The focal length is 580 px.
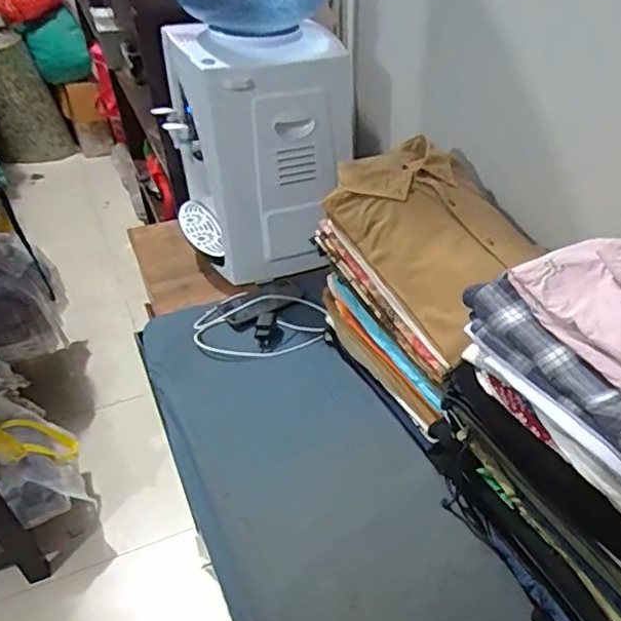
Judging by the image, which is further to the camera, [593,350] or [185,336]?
[185,336]

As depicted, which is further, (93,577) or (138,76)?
(138,76)

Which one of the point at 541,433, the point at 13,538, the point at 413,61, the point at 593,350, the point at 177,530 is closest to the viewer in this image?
the point at 593,350

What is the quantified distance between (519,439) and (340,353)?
44.1cm

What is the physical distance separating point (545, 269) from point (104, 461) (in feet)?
6.028

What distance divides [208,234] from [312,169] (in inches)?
11.35

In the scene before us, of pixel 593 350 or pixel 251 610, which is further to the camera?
pixel 251 610

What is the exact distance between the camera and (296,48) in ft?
3.760

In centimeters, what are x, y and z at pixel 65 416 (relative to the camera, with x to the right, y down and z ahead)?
(-82.5, 37.4, 209.4)

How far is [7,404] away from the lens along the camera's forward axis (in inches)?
68.08

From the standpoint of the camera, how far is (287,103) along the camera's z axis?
1.138m

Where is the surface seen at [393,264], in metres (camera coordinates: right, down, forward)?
(0.126, -0.065, 0.870)

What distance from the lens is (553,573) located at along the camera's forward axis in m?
0.592

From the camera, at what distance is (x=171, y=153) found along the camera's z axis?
5.262 ft

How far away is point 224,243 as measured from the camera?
130.3 centimetres

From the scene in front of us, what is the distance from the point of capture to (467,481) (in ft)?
2.297

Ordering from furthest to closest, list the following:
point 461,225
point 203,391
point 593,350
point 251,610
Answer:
point 203,391 > point 461,225 > point 251,610 > point 593,350

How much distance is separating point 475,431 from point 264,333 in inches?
21.20

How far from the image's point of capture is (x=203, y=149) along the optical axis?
3.973 feet

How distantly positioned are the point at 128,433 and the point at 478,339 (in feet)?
5.664

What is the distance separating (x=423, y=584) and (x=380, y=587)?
0.054 meters

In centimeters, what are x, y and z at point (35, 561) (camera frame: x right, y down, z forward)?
(-70.8, 66.1, 155.4)

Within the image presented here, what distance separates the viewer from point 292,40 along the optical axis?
1137 millimetres
